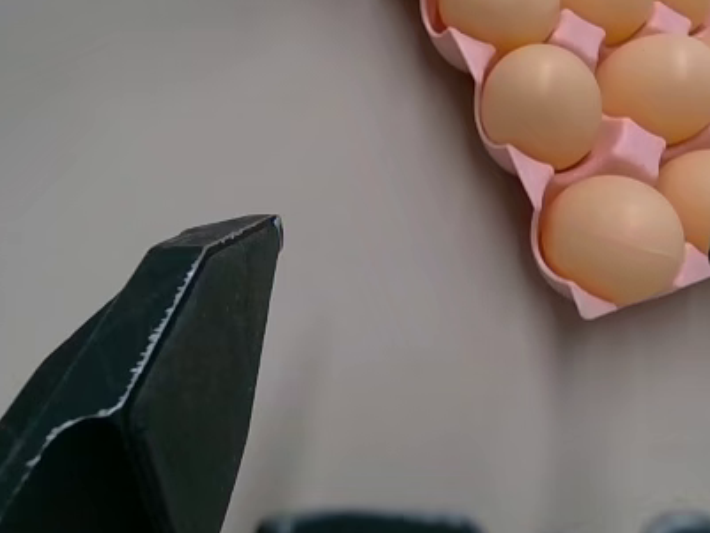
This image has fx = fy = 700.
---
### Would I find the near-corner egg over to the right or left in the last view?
Right

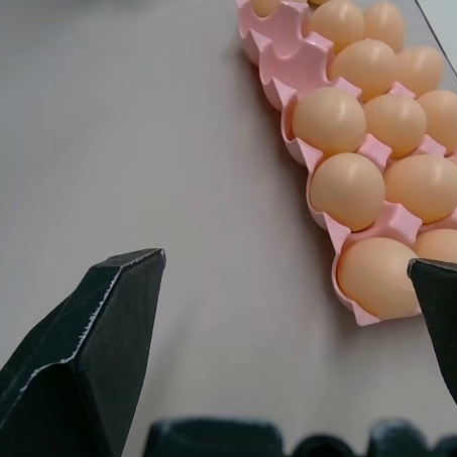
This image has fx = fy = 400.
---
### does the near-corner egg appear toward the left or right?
Right

